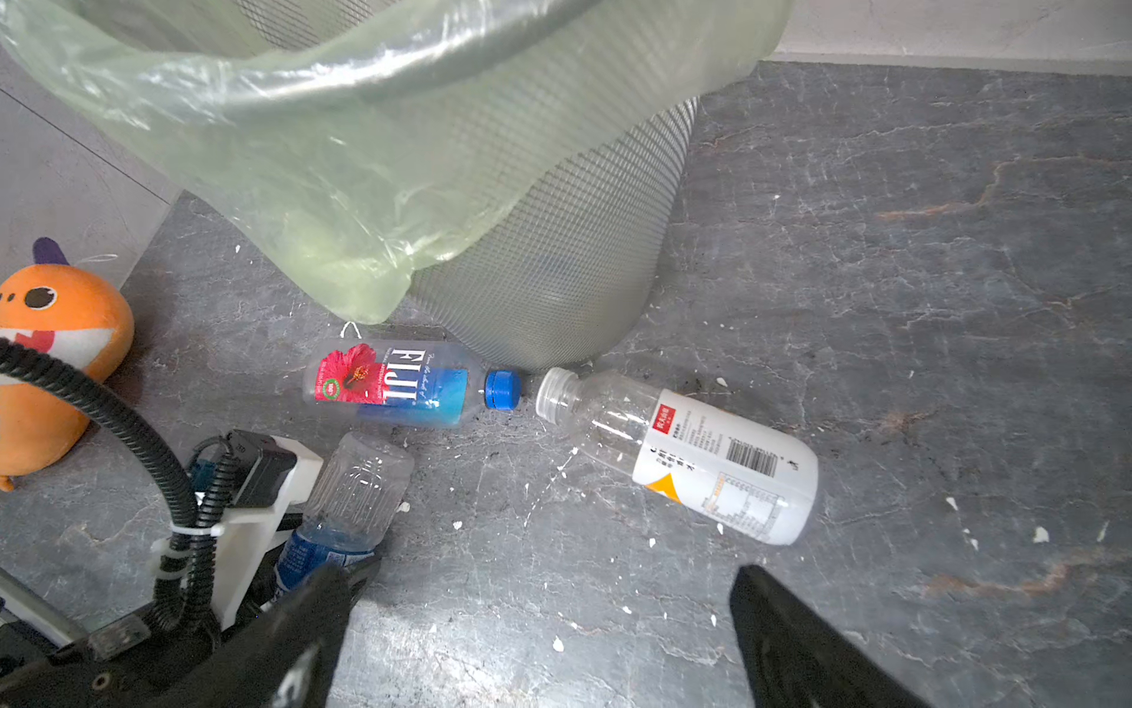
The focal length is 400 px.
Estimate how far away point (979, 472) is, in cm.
27.6
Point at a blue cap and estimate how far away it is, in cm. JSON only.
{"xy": [503, 391], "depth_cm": 31.1}
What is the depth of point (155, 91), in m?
0.093
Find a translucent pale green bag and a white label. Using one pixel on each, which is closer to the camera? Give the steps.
Translucent pale green bag: at (341, 184), depth ≈ 11.3 cm
White label: at (691, 452), depth ≈ 25.1 cm
Compare the depths: 11.3 < 25.1
Answer: translucent pale green bag
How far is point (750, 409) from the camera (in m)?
0.316
